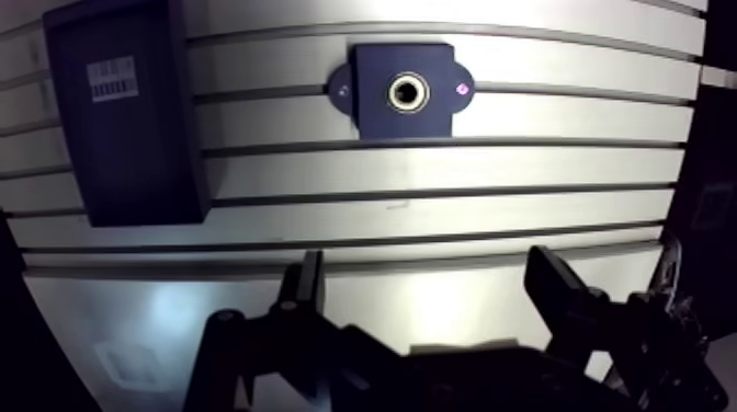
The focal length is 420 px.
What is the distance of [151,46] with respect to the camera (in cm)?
30.1

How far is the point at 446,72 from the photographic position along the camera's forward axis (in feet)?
1.003

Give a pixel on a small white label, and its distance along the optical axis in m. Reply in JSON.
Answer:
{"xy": [111, 80], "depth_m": 0.312}

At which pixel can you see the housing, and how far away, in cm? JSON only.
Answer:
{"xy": [371, 92], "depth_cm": 31.2}

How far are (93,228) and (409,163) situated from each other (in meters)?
0.335

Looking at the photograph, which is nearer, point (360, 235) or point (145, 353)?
point (360, 235)

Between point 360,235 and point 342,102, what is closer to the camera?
point 342,102

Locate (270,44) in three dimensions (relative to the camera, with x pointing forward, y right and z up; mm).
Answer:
(314, -66, 133)

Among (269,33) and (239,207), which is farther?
(239,207)

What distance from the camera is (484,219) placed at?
0.398 m

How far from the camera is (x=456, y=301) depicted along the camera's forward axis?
0.437 m

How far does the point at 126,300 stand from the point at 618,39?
58.2 centimetres

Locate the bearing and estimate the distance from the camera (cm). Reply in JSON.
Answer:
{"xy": [408, 91], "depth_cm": 31.5}

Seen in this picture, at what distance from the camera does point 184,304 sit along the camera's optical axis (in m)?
0.425

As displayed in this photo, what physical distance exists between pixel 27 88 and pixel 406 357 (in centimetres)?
42.7

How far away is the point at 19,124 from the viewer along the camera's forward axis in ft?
1.081

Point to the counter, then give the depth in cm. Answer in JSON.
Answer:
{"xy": [439, 175], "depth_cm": 37.4}

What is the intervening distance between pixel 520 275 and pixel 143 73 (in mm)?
417

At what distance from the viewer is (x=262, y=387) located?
0.512 m

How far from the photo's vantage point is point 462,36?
1.029 ft

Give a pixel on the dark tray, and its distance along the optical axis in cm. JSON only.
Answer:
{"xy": [137, 164], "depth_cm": 35.2}

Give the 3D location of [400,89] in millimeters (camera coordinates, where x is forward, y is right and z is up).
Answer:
(314, 37, 93)
